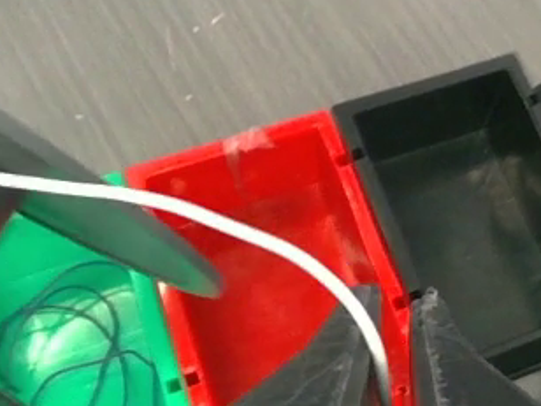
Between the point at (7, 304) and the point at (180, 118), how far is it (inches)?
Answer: ~6.3in
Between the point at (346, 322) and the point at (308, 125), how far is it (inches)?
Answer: ~12.9in
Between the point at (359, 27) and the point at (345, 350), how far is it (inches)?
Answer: ~18.7in
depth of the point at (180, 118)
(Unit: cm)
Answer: ~54.0cm
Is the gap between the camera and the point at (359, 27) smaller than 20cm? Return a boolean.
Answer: false
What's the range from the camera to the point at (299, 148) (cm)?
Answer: ~45.8cm
